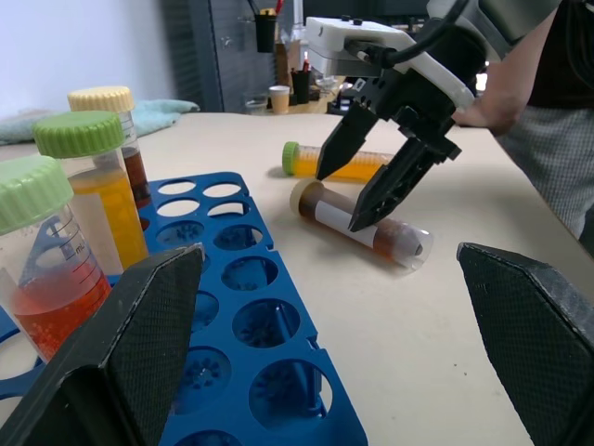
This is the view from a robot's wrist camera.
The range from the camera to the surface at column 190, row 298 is 9.1 cm.
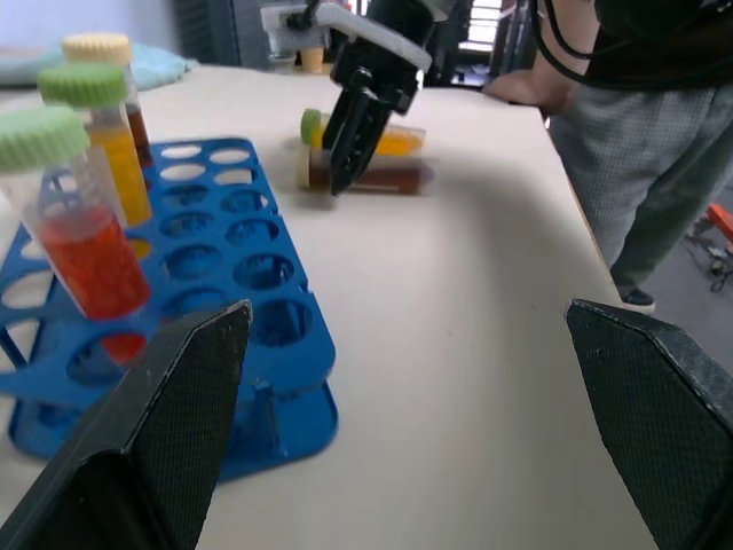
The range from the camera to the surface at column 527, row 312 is 25.9 cm.
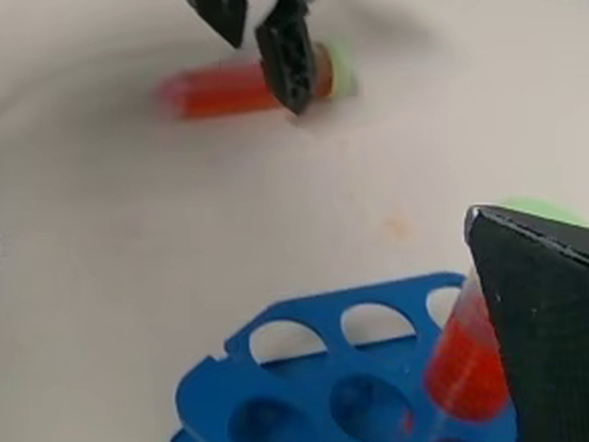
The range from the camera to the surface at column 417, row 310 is 29.6 cm.
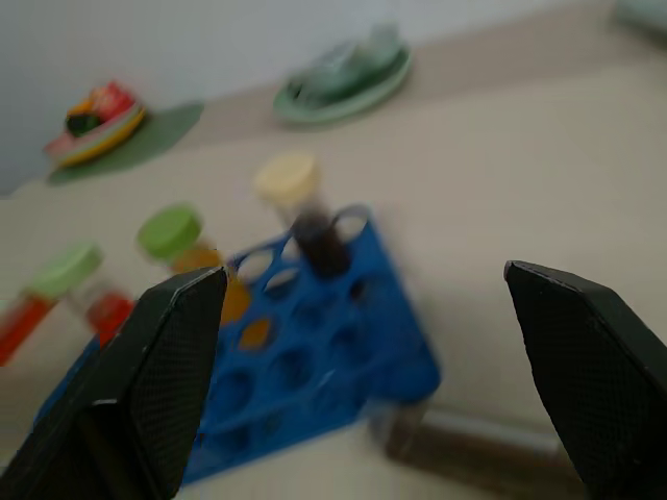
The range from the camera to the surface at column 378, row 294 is 22.5 cm.
